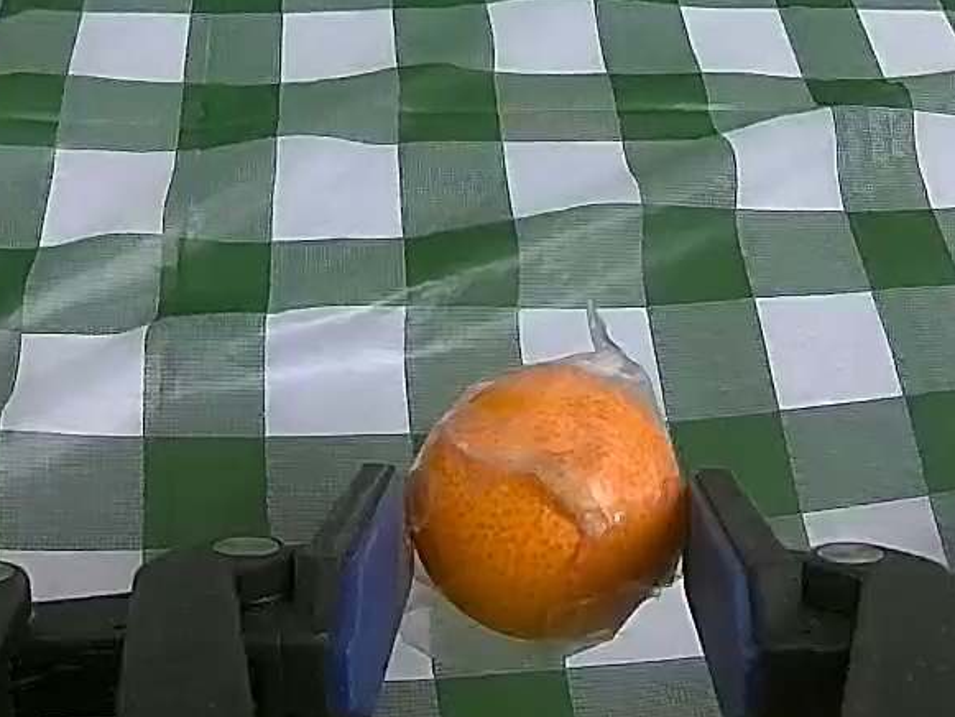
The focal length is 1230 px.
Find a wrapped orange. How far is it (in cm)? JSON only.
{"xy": [548, 502], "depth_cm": 13.6}
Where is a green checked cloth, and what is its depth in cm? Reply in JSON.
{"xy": [589, 25], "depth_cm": 36.6}
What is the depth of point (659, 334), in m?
0.300
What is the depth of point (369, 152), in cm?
32.2
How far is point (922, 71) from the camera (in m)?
0.374
